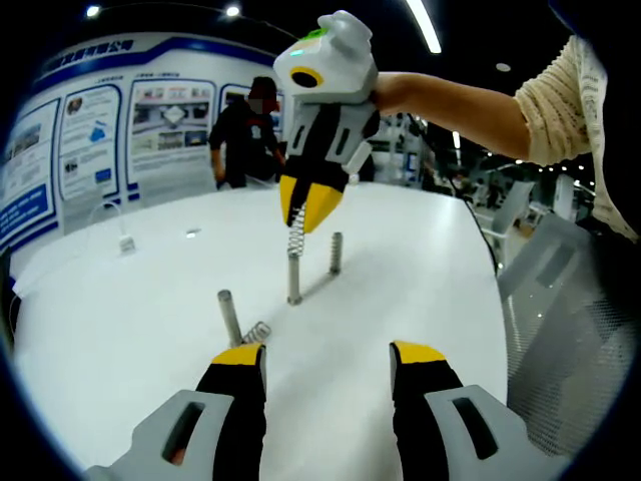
Question: I want to know how far the spring near x=297, y=230 is from the camera.
Answer: 7.7 inches

Question: Does the bare pin near x=228, y=316 lie farther from the camera than the surface at x=455, y=156? Write 1 for yes and 0 for no.
Answer: 0

Question: how much behind the surface at x=300, y=422 is the surface at x=367, y=74
Answer: 0.9 inches

Question: Does the surface at x=341, y=334 or the surface at x=228, y=194 sit farther from the camera?
Answer: the surface at x=228, y=194

Question: For the log: distance between the spring near x=297, y=230 and the bare pin near x=228, y=316?
Answer: 3.9 inches

Question: Which is further off, the surface at x=361, y=268 or the surface at x=156, y=353?
Answer: the surface at x=361, y=268

Question: Let me check the distance from the surface at x=455, y=156 to the surface at x=228, y=194.
Answer: 205.4 inches

Question: Distance of the surface at x=341, y=334 relative to the surface at x=156, y=353?
Answer: 7.1 inches

